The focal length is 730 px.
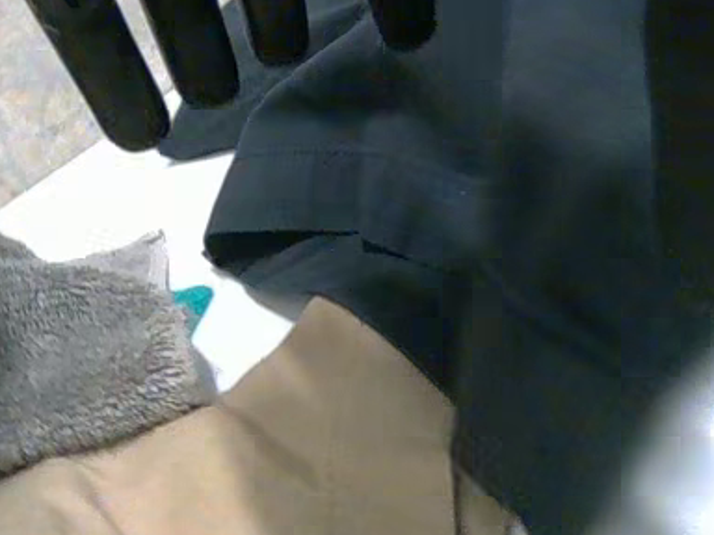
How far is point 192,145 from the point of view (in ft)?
1.791

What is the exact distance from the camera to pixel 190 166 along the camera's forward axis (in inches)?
21.06

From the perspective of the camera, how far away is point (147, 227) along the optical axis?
0.506 metres

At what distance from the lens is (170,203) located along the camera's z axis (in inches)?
20.22

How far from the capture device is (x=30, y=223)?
1.924 feet

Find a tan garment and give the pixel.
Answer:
[216, 524]

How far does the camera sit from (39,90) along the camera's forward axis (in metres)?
0.609

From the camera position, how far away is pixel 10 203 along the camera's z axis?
62.9cm

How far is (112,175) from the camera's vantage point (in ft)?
1.907
